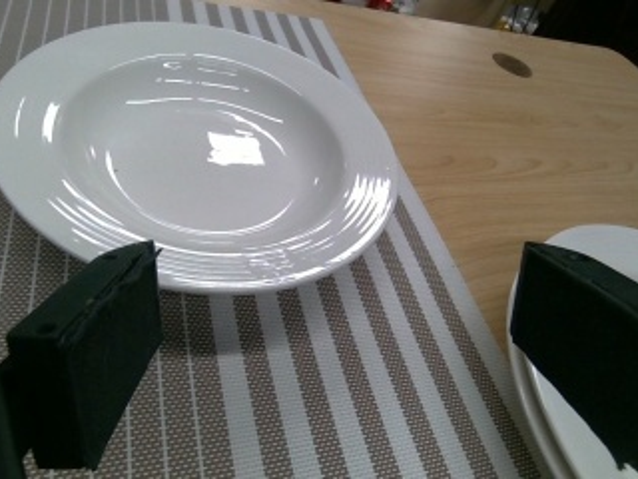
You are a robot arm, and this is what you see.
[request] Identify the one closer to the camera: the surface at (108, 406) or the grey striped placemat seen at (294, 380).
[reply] the surface at (108, 406)
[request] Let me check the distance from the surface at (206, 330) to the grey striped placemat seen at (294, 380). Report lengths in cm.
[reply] 4.6 cm
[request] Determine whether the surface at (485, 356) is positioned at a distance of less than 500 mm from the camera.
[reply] yes
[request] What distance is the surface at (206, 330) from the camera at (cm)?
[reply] 19.6 cm
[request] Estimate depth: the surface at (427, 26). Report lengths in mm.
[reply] 496 mm
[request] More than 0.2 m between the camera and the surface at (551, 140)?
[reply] yes
